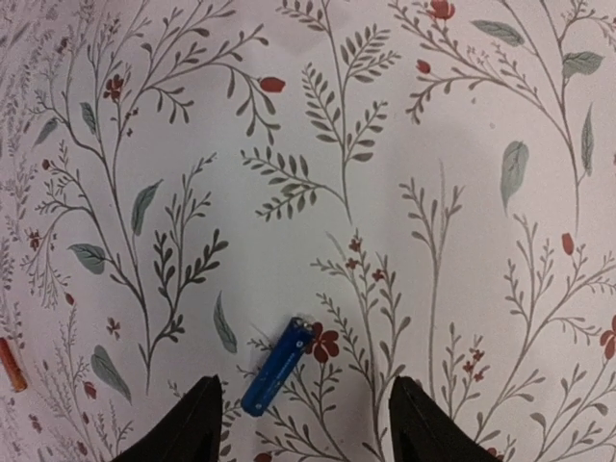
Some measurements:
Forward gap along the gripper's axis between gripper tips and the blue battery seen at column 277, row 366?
1.8 cm

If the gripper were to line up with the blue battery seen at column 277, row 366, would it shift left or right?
left

